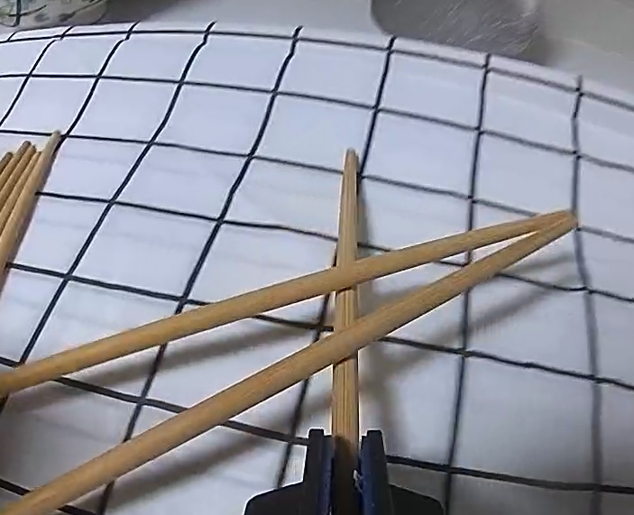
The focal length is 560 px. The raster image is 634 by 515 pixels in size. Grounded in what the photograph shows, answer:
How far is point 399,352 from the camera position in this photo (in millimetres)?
173

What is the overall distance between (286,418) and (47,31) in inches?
11.16

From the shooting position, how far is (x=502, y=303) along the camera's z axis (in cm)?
18.7

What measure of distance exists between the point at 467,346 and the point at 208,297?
88mm

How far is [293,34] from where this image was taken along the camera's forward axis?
26.7 centimetres

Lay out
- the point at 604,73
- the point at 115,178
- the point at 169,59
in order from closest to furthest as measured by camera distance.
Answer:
the point at 115,178, the point at 169,59, the point at 604,73

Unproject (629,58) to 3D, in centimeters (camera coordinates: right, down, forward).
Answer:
(23.2, -15.8, 35.2)

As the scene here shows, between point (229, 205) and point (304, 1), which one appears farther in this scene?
point (304, 1)

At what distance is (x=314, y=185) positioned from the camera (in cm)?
22.4

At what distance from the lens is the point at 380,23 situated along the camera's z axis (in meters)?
0.295

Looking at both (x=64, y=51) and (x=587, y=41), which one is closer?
(x=64, y=51)

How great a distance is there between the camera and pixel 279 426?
15.6 centimetres

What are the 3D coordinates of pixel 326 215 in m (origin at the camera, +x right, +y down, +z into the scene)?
(0.003, -0.016, 0.213)

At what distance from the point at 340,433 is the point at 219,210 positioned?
114 millimetres

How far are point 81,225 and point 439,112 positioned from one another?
0.166 meters

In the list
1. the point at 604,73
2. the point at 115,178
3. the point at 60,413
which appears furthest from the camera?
the point at 604,73

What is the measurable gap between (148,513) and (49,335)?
0.240ft

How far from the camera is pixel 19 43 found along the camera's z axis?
0.288m

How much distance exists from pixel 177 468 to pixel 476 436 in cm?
8.8

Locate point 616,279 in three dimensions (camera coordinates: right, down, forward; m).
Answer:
(0.118, 0.006, 0.197)

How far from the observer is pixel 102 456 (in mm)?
134

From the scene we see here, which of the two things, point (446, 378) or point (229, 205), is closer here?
point (446, 378)

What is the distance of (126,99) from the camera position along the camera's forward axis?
0.838 feet
